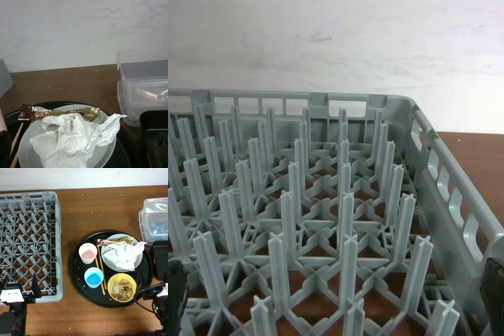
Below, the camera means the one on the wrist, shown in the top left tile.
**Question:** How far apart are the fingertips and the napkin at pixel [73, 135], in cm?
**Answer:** 22.9 cm

